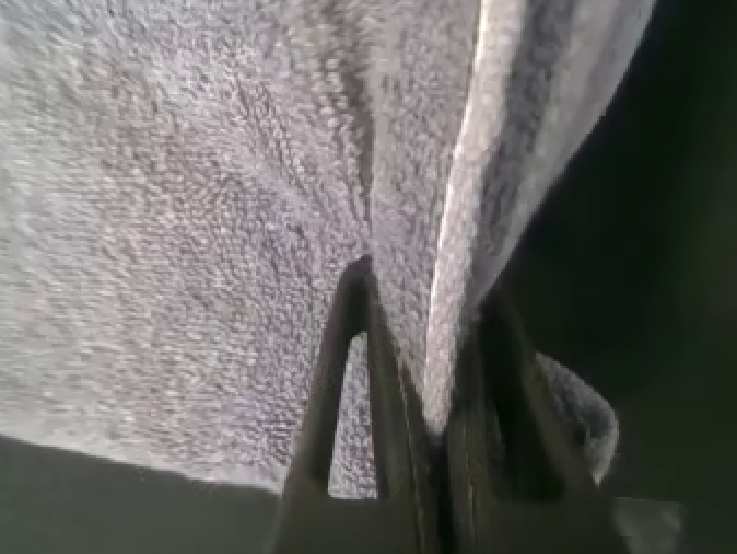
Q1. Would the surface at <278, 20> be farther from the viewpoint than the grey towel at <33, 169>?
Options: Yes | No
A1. No

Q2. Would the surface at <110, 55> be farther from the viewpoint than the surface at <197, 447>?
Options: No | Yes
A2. No

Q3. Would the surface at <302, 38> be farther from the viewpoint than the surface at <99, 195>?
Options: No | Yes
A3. No

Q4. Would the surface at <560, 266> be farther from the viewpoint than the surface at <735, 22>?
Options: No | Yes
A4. Yes

